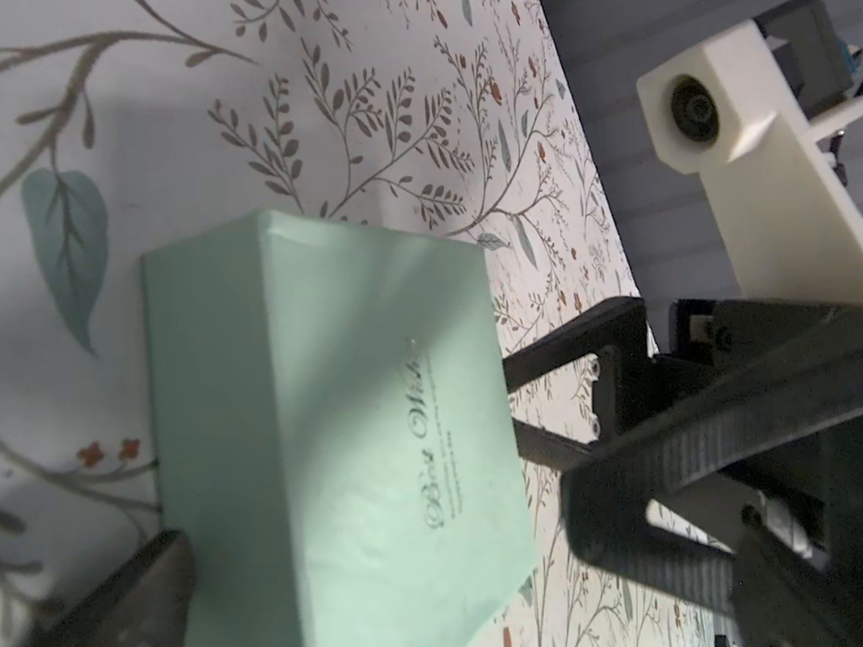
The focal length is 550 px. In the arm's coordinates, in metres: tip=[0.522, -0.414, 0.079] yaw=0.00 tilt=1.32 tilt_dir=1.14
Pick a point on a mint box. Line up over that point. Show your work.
Mint box: pixel (338, 475)
Where the gripper would land: (391, 561)
Offset right in the picture ≈ -0.016 m
Offset up in the picture ≈ 0.011 m
Picture right, in the arm's axes = (cos(yaw), sin(yaw)) = (cos(0.00), sin(0.00)) = (1.000, 0.000)
Picture up, in the arm's axes = (-sin(yaw), cos(yaw)) = (0.000, 1.000)
Move = offset right * picture right + offset up * picture up = -0.016 * (1.000, 0.000) + 0.011 * (0.000, 1.000) = (-0.016, 0.011) m
Goal = tip + move = (0.522, -0.414) + (-0.016, 0.011) = (0.506, -0.403) m
Distance to move = sqrt((-0.016)^2 + 0.011^2) = 0.019 m
Lined up to begin with (within 0.02 m)? 0.019 < 0.02, so yes
